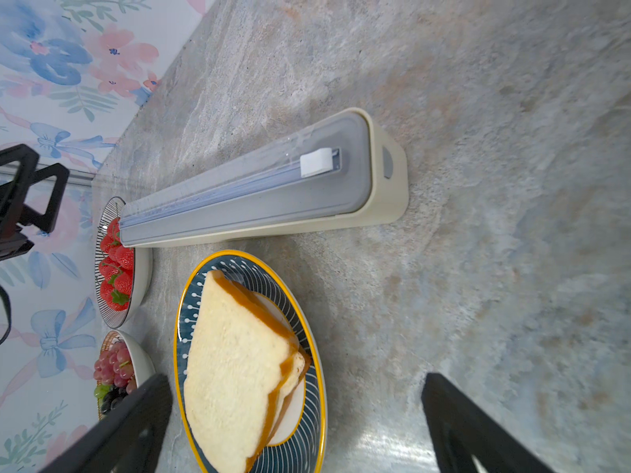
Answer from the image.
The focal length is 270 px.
Out of the long cream box seen at (251, 196) and the white slider seen at (317, 162), the one further from the camera is the long cream box.
The spot at (386, 273) sits 19 cm from the camera.
The camera's distance to the dark blue striped plate seen at (311, 426) comes out to 19 cm.
Comparing the spot at (223, 431) with the spot at (286, 360), the nearer to the camera is the spot at (286, 360).
